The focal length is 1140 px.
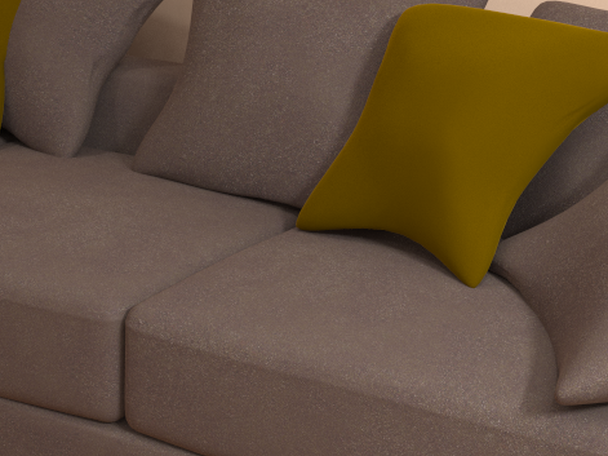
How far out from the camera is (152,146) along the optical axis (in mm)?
2813

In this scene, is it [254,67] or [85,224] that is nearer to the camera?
[85,224]

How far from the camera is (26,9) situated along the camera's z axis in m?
3.08

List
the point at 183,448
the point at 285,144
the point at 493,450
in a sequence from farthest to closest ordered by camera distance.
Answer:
the point at 285,144 → the point at 183,448 → the point at 493,450

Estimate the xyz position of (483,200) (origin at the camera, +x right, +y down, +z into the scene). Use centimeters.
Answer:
(33, -5, 212)

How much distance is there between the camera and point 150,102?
3.07 m

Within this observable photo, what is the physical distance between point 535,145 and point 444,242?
25cm

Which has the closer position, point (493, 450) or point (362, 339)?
point (493, 450)

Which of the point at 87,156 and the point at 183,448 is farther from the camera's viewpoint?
the point at 87,156

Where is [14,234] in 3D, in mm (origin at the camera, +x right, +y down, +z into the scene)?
(-568, 13, 2276)

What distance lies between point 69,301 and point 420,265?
0.67 metres

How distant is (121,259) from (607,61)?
0.98 meters

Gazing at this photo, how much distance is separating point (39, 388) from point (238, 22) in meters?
1.02

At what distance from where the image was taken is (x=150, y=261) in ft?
7.23

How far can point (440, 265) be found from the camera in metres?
2.21

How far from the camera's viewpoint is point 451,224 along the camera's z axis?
6.97 feet

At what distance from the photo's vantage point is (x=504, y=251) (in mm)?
2131

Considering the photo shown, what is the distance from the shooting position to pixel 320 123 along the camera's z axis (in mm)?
2534

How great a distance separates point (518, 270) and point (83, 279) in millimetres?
792

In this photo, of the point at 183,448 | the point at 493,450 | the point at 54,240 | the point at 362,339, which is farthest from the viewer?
the point at 54,240

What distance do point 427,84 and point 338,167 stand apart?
0.94 feet

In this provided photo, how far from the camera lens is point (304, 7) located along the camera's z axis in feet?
8.62

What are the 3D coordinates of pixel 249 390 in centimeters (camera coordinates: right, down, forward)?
(-9, 27, 190)
